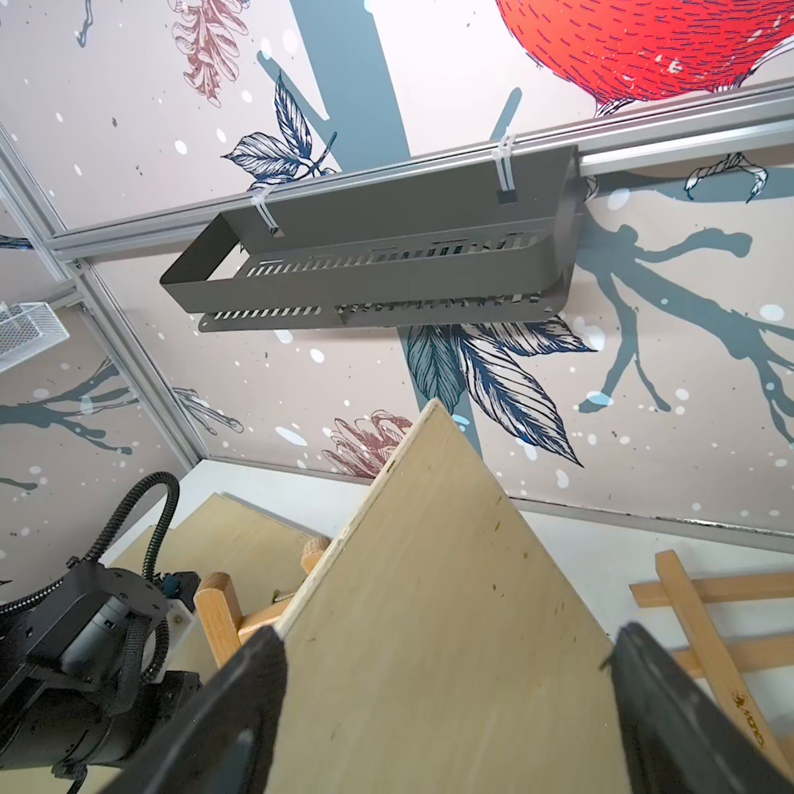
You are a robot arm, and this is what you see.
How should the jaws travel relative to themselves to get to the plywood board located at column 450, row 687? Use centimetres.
0.0 left, 13.8 down and 7.7 forward

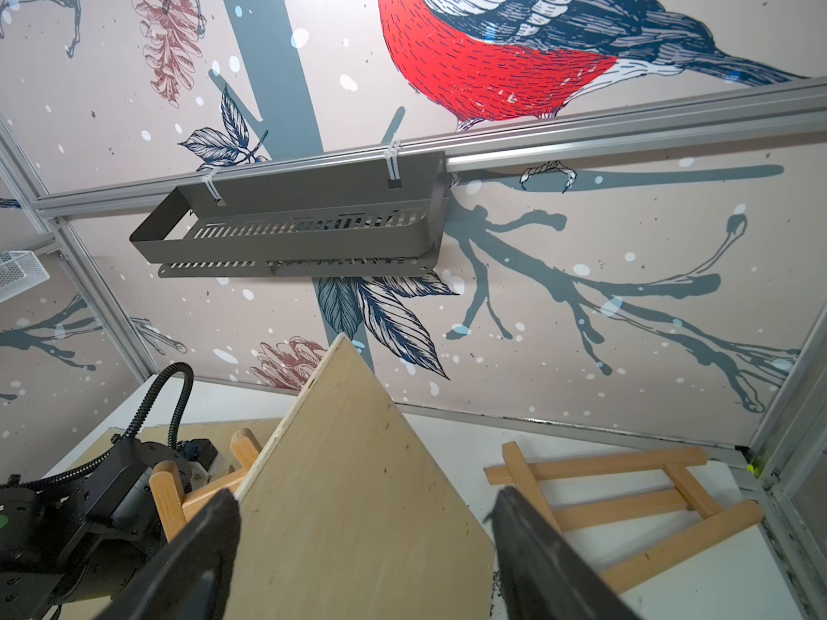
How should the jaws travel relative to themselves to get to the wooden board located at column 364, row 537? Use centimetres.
0.3 left, 16.4 down and 9.3 forward

